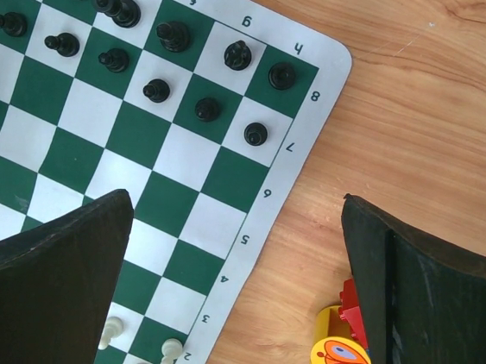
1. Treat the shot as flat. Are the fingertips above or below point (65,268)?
Above.
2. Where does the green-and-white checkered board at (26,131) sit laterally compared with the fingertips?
Left by 15.4 cm.
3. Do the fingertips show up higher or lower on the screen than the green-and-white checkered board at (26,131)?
Lower.
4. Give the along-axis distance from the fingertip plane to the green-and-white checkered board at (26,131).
9.8 cm.
